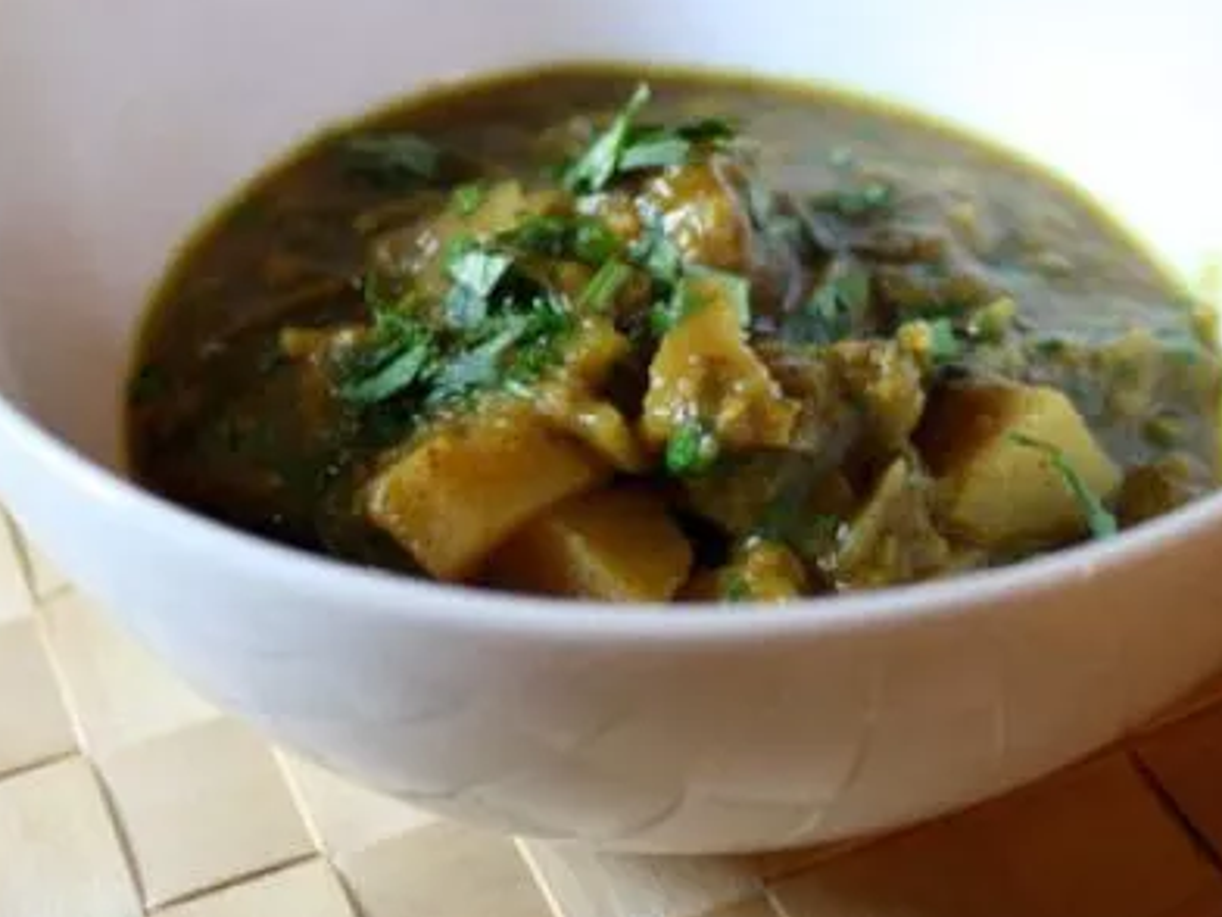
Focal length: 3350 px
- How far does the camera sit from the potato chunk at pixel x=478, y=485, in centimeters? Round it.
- 34 centimeters
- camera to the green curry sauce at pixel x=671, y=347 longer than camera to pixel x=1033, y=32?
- No
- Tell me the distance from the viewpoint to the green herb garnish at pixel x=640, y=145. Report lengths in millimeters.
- 392 millimeters
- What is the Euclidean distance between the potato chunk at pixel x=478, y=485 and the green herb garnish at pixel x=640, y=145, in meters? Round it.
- 0.07 meters
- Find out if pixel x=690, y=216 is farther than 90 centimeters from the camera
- No
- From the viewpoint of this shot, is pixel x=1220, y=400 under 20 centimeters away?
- No
